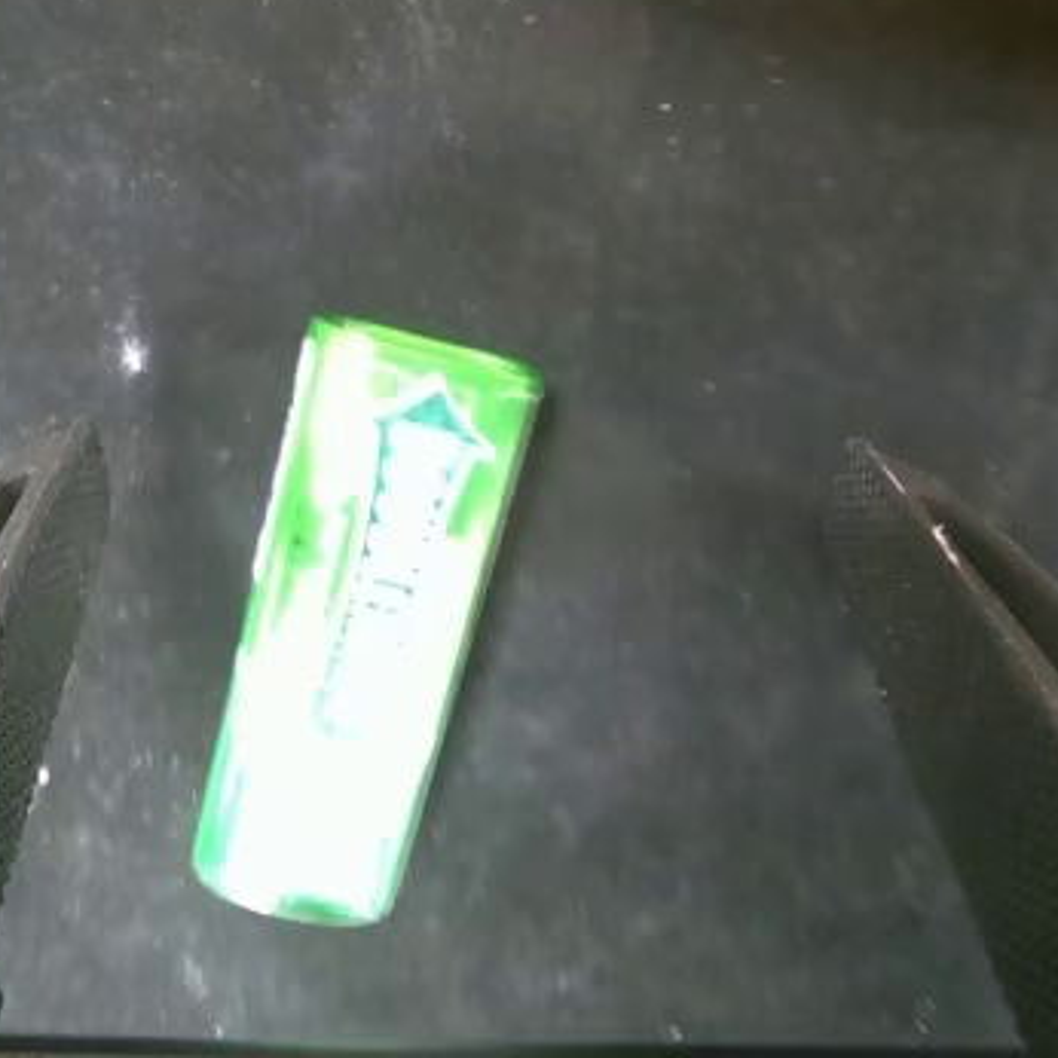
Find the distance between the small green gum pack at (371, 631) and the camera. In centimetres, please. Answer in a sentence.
Seen from the camera, the small green gum pack at (371, 631) lies at a depth of 13.0 cm.
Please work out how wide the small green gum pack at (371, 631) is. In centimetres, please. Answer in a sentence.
The real width of the small green gum pack at (371, 631) is roughly 3.1 cm.
